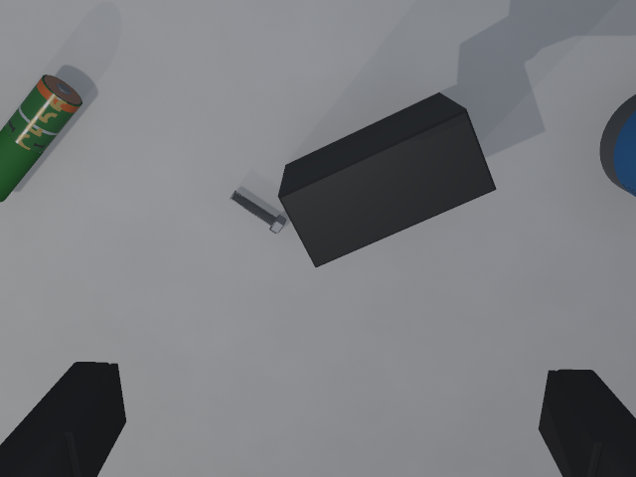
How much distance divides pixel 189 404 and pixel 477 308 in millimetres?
189

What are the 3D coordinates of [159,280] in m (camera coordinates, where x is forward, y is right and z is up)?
(0.317, -0.092, -0.024)

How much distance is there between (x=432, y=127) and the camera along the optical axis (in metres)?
0.226

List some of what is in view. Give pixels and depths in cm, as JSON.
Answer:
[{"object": "block", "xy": [385, 178], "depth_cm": 23.4}, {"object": "battery", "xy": [34, 129], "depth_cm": 26.5}, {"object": "bolt", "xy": [260, 213], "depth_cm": 29.5}]

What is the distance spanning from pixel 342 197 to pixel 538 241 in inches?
5.27

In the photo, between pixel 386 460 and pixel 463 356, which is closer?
pixel 463 356

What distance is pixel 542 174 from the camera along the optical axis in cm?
29.3

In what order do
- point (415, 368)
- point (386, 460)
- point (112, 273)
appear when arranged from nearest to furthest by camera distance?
point (112, 273) → point (415, 368) → point (386, 460)

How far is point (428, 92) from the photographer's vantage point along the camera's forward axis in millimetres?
277

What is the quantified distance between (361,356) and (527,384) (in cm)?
10.6

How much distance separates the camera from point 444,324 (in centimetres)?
32.7

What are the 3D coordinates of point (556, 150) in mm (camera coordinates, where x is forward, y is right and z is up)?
(288, 125, 46)

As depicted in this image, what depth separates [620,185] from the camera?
0.283 metres

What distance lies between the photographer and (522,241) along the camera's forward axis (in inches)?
12.09

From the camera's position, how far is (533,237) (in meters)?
0.306

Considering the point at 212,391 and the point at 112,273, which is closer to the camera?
the point at 112,273

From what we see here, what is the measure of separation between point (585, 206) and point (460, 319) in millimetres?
94

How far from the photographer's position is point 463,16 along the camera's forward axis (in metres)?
0.264
